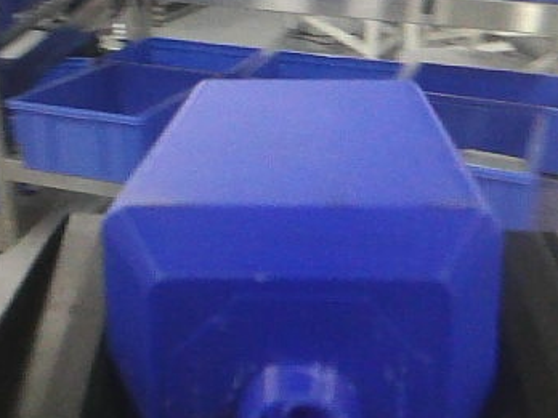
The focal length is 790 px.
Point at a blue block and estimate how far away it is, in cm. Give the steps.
Pixel: (302, 239)
Endpoints: (108, 303), (497, 303)
Span in the image = 497 − 108 = 389 px
Real span ≈ 4.3 cm
Distance = focal length × real span ÷ span in the image = 790 × 4.3 ÷ 389 = 8.7 cm
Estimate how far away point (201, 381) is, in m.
0.083
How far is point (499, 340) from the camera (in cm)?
9.0
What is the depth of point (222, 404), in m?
0.084
